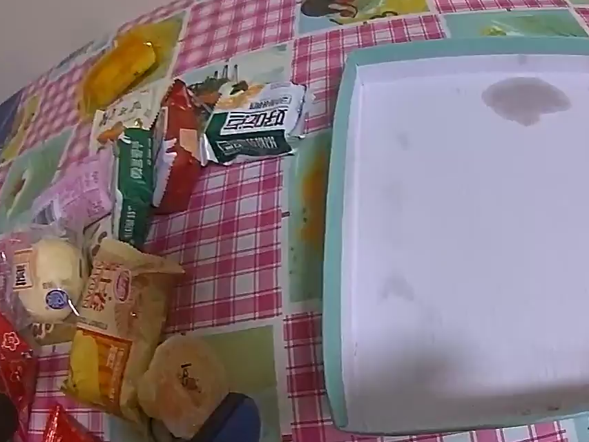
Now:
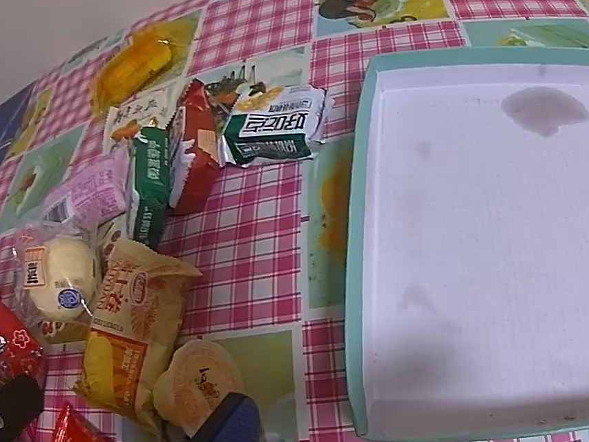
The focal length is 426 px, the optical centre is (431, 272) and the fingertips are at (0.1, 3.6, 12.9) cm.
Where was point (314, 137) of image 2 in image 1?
[294, 132]
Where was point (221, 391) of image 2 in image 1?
[205, 387]
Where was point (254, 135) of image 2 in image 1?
[235, 132]
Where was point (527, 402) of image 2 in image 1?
[511, 392]
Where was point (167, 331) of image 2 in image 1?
[151, 329]
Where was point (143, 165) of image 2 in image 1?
[127, 165]
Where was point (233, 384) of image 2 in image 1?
[216, 379]
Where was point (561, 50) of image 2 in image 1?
[542, 39]
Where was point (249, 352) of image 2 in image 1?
[232, 347]
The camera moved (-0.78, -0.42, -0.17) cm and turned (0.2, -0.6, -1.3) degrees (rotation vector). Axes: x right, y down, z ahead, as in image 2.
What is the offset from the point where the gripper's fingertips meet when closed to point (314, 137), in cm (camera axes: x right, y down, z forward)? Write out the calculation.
Match in image 1: (294, 132)
Lens distortion: too large to triangulate
Depth ≈ 23.9 cm
Right of the camera ≈ -7.0 cm
Down from the camera ≈ -8.1 cm
From the fingertips = (right, down, depth) − fingertips = (-7.0, -8.1, 23.9) − (0.1, 3.6, 12.9) = (-7.1, -11.7, 11.0) cm
Would the fingertips close on that exact spot? no
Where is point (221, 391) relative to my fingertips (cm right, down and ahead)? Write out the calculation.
Match in image 1: (205, 387)
Lens distortion: too large to triangulate
Depth ≈ 17.7 cm
Right of the camera ≈ -9.9 cm
Down from the camera ≈ 5.6 cm
From the fingertips = (right, down, depth) − fingertips = (-9.9, 5.6, 17.7) − (0.1, 3.6, 12.9) = (-10.0, 2.0, 4.8) cm
Would the fingertips close on that exact spot? no
